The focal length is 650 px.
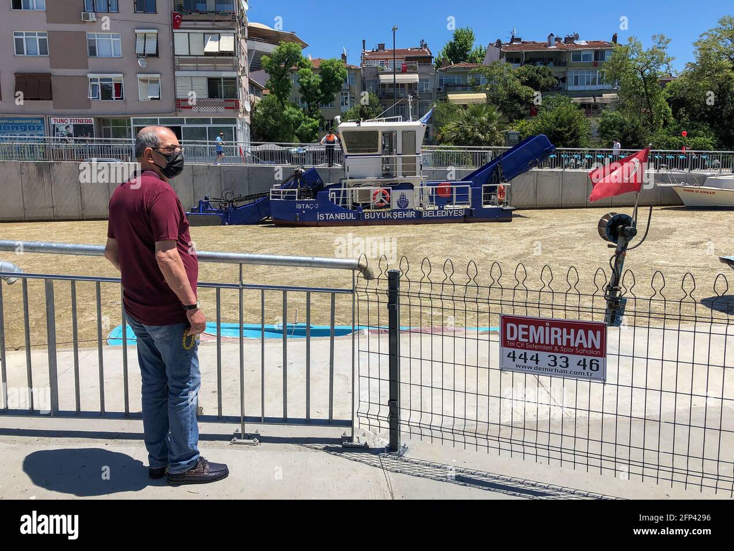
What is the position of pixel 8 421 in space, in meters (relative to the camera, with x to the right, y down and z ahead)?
(-2.42, 0.99, 4.38)

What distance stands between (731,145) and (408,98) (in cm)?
2478

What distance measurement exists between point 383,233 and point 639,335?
12.3 meters

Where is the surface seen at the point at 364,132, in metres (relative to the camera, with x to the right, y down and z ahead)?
(-0.09, -4.56, 20.67)

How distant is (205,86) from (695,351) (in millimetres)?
38542

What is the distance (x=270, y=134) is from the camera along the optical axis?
5014 cm

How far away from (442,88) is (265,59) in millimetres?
28958

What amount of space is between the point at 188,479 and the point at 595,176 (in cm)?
550

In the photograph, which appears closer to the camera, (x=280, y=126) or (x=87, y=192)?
(x=87, y=192)

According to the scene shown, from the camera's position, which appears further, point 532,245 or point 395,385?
point 532,245

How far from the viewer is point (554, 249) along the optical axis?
14658 mm

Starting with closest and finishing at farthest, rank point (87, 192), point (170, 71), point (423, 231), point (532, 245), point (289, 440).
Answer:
point (289, 440)
point (532, 245)
point (423, 231)
point (87, 192)
point (170, 71)

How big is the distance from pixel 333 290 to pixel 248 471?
117cm

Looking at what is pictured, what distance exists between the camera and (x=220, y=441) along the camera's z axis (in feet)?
13.7

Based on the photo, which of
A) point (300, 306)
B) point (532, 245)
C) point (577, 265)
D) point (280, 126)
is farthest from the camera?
point (280, 126)

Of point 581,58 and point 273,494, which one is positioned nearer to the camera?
point 273,494

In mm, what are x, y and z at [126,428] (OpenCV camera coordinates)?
(-1595, 1013, 4297)

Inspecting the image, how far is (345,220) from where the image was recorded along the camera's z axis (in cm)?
2076

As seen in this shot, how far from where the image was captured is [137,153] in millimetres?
3390

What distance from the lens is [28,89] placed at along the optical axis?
37.0m

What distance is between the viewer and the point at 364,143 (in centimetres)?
2084

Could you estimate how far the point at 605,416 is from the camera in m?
4.79

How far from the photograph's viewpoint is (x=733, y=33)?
40.0 metres
